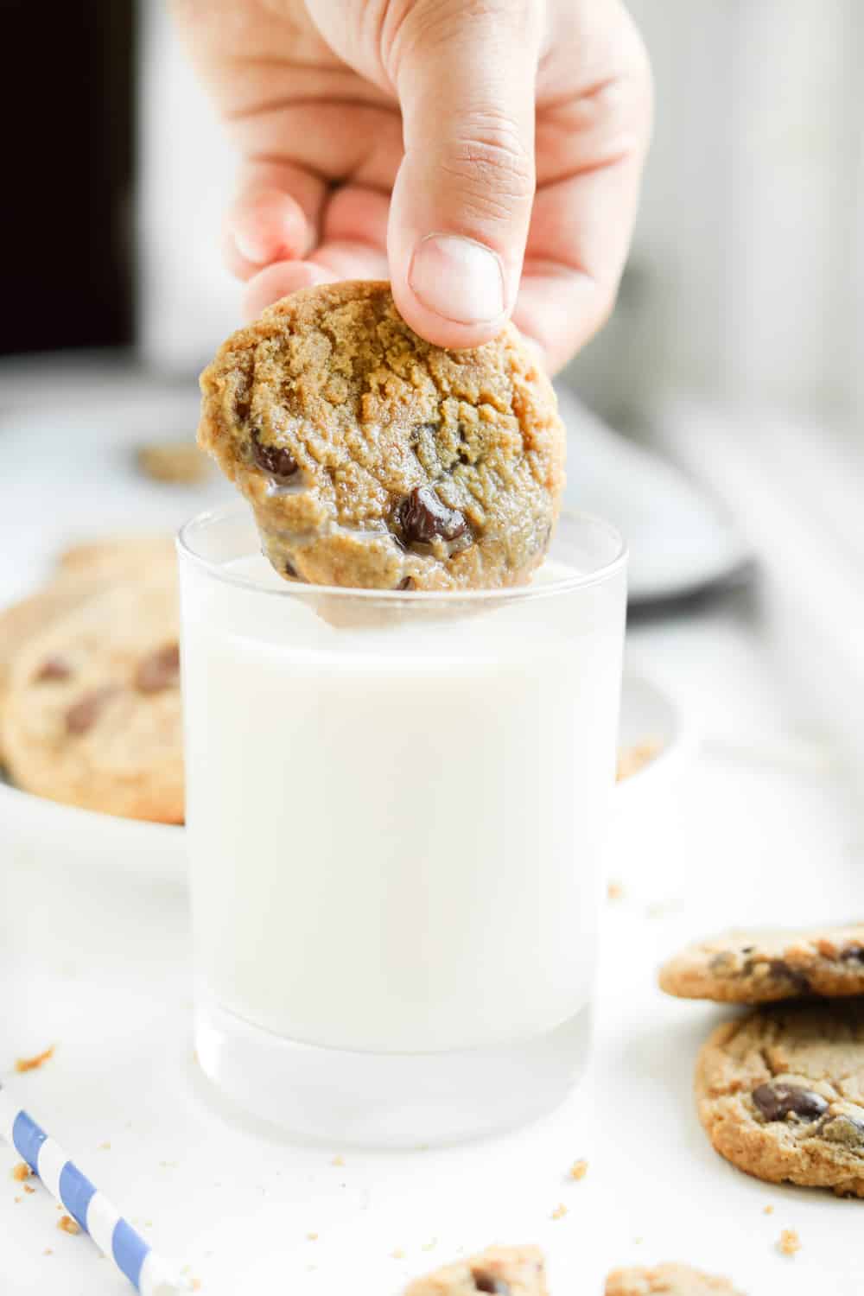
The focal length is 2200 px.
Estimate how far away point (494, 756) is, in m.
0.350
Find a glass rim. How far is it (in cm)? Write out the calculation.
Pixel: (402, 596)
Edges: (181, 554), (615, 573)
Size in pixels = sqrt((615 - 181)^2 + (573 - 554)^2) = 434 px
Actual size ≈ 6.8 cm
Depth = focal length * actual size / size in pixels = 2200 * 6.8 / 434 = 34.5 cm
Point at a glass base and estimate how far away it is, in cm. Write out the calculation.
Pixel: (390, 1083)
Edges: (207, 1076), (568, 1088)
Size in pixels = sqrt((568 - 207)^2 + (1088 - 1076)^2) = 361 px
Actual size ≈ 6.0 cm
Depth = focal length * actual size / size in pixels = 2200 * 6.0 / 361 = 36.6 cm
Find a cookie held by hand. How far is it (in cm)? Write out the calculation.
Pixel: (385, 446)
Edges: (209, 368), (553, 518)
Size in pixels = sqrt((553 - 209)^2 + (518 - 368)^2) = 375 px
Actual size ≈ 5.9 cm
Depth = focal length * actual size / size in pixels = 2200 * 5.9 / 375 = 34.6 cm
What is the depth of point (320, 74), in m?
0.472
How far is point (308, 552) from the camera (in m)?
0.342
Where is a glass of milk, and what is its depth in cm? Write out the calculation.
Pixel: (397, 835)
Edges: (391, 1140), (402, 596)
Size in pixels = sqrt((402 - 391)^2 + (1140 - 596)^2) = 544 px
Actual size ≈ 8.8 cm
Depth = focal length * actual size / size in pixels = 2200 * 8.8 / 544 = 35.6 cm
